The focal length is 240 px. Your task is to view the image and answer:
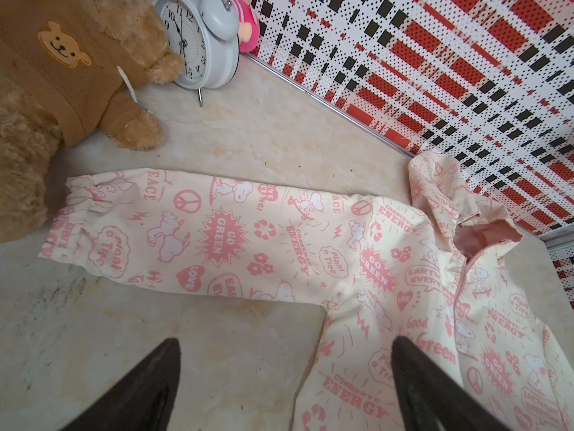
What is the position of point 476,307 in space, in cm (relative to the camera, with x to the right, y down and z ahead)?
(32.9, 15.0, 42.3)

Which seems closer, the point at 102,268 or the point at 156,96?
the point at 102,268

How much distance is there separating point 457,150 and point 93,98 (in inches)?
28.74

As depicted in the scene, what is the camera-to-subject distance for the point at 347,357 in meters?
0.277

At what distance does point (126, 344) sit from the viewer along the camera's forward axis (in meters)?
0.214

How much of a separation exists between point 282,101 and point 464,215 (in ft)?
1.385

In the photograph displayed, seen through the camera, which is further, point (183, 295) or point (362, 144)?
point (362, 144)

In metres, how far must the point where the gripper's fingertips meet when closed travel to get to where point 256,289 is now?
0.175

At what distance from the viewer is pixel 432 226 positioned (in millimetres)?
421

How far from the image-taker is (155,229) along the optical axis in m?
0.247

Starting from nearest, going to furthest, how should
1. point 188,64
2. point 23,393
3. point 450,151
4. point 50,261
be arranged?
point 23,393 → point 50,261 → point 188,64 → point 450,151

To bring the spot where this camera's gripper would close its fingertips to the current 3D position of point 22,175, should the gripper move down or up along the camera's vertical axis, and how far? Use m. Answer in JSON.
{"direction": "up", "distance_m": 0.076}

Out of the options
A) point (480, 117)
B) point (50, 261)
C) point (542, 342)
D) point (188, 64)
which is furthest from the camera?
point (480, 117)

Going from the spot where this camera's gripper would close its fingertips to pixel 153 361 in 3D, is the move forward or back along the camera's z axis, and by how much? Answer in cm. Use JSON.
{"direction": "back", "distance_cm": 1.7}

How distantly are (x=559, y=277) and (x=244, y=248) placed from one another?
0.917 metres

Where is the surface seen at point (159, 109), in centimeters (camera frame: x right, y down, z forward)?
(-17.8, -13.9, 33.6)

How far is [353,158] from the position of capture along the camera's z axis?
18.88 inches

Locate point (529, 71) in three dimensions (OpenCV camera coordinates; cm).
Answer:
(45.1, -25.1, 45.0)

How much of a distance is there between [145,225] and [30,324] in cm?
10.9

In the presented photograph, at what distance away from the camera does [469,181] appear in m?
0.673

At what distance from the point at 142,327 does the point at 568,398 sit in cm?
66.0

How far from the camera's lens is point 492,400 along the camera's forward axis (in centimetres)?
34.9

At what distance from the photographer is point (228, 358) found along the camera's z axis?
0.798ft

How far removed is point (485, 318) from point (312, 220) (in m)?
0.345

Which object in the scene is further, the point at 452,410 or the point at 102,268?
the point at 102,268

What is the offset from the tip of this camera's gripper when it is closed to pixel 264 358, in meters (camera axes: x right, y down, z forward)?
(-0.023, 0.092, 0.161)

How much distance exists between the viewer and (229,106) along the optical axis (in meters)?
0.395
